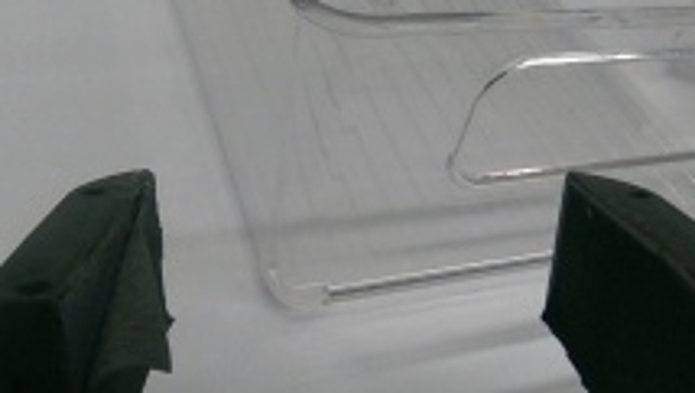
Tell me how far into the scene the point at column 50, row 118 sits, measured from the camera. around 0.203 metres
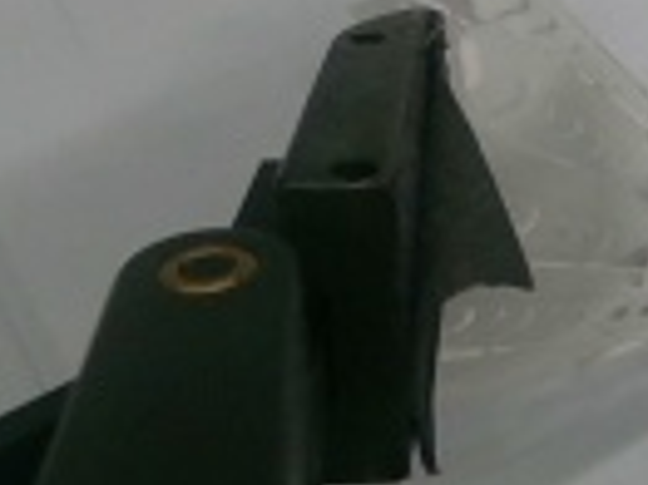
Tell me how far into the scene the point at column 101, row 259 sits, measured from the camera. around 0.160 metres
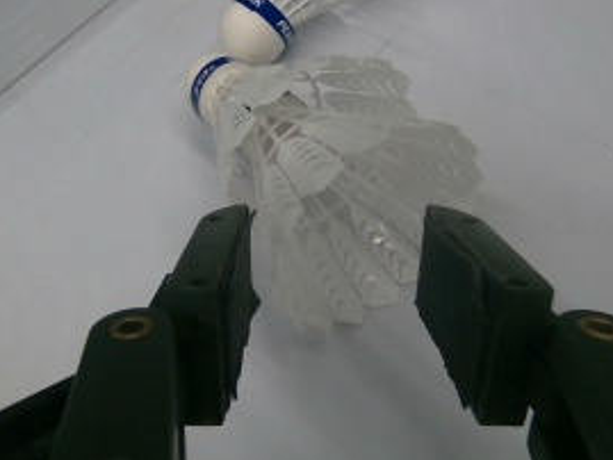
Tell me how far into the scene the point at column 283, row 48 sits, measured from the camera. around 0.186 metres
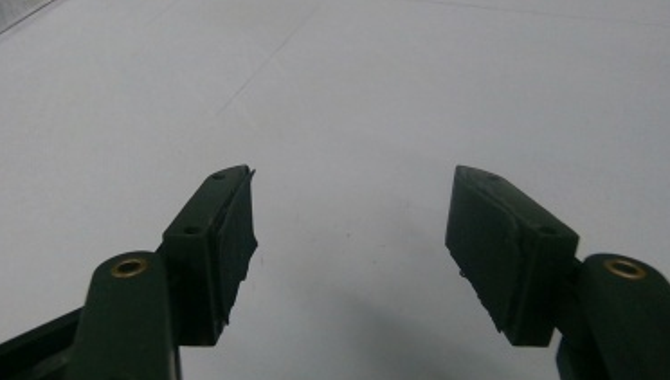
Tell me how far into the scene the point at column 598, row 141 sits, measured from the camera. around 0.167 metres
